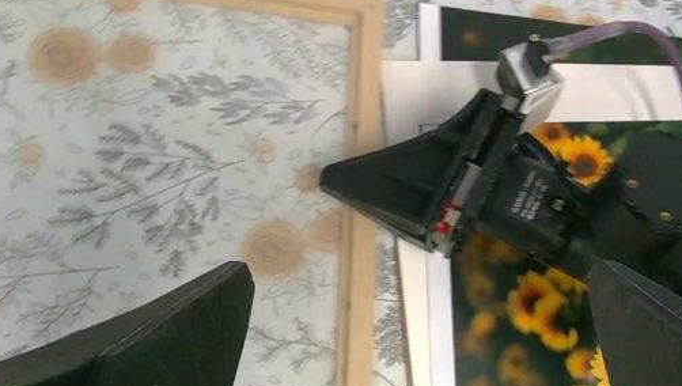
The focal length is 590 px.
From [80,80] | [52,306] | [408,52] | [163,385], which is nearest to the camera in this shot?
[163,385]

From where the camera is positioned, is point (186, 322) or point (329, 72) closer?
point (186, 322)

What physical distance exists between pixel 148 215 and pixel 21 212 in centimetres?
7.0

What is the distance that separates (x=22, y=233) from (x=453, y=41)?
1.039ft

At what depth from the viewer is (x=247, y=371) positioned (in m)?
0.38

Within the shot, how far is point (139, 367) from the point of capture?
97mm

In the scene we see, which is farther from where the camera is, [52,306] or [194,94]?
[194,94]

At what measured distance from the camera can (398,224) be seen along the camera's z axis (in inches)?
14.20

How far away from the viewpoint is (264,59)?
42.4cm

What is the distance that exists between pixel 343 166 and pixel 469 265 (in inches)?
4.68

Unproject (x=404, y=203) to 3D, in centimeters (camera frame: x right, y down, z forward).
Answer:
(4.0, 0.6, 35.7)

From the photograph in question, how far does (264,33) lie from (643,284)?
1.183ft

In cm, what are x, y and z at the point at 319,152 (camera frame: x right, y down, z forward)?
(-1.3, -2.8, 41.4)

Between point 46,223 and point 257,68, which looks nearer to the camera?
point 46,223

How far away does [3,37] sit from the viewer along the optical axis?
0.40 m

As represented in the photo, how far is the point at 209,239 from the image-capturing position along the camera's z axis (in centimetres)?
39.2

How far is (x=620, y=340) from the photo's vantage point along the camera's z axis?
0.12m

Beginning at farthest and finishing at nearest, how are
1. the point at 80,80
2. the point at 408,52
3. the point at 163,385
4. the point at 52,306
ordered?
the point at 408,52
the point at 80,80
the point at 52,306
the point at 163,385

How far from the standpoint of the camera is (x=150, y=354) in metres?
0.10

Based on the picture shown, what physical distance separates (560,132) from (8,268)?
38.4 cm

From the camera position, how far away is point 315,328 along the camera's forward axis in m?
0.39

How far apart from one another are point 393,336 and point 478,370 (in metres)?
0.07

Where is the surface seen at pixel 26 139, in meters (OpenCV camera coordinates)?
(-0.190, -0.033, 0.390)
